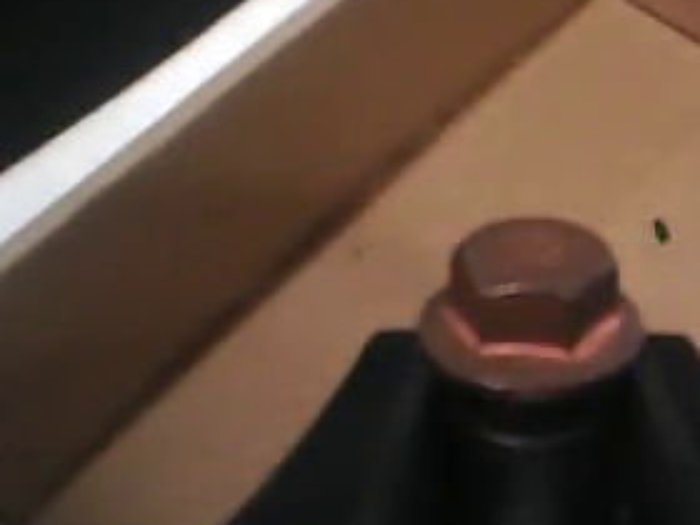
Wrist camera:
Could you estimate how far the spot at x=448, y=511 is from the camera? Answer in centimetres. ~11.0 cm.
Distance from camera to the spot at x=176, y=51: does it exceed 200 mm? Yes.
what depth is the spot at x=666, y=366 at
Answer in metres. ~0.105 m.
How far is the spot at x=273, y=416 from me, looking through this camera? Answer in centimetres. ~21.2 cm.
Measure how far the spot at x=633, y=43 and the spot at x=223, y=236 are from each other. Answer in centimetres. ~9.0 cm.
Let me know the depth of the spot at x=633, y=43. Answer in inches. ~9.3 in.
